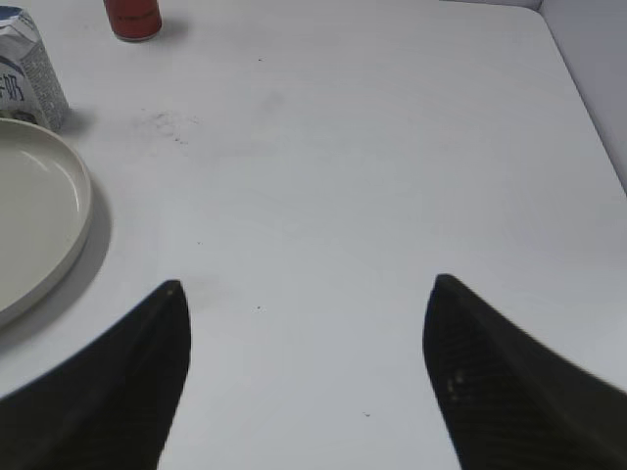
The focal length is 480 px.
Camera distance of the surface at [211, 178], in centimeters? 43.5
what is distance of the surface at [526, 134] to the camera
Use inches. 18.4
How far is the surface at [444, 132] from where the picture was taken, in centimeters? 46.9
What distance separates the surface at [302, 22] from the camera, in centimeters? 57.5
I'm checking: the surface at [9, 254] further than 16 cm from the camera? yes
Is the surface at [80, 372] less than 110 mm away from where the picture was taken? yes
